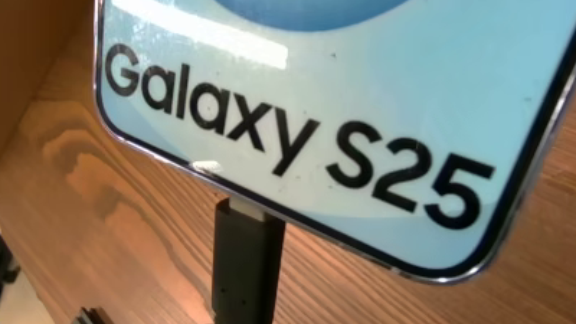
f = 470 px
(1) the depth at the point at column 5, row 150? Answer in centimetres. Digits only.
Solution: 75.9
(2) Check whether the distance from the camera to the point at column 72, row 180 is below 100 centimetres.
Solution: yes
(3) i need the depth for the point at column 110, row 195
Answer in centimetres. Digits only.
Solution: 58.1
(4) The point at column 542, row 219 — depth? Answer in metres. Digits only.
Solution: 0.344
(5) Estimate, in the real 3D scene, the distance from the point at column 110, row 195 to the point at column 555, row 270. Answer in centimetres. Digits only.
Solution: 48.0
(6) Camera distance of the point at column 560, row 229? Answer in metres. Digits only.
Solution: 0.337
